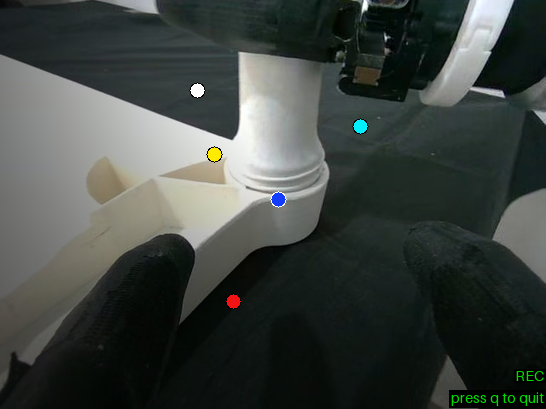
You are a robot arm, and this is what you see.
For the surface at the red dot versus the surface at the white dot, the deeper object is the surface at the white dot.
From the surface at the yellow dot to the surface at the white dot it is 20.7 cm.
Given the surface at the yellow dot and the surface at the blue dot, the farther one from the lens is the surface at the yellow dot.
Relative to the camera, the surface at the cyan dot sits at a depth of 33.7 cm.
